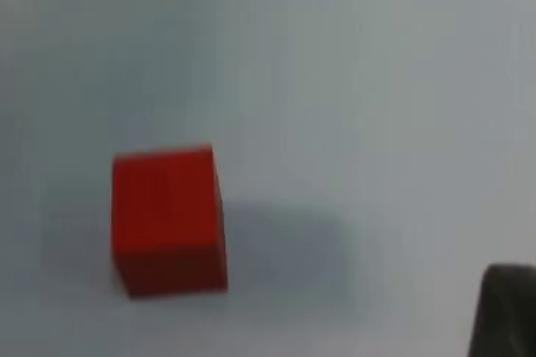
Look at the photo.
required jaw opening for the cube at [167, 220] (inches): 2.0
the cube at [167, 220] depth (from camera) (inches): 15.9
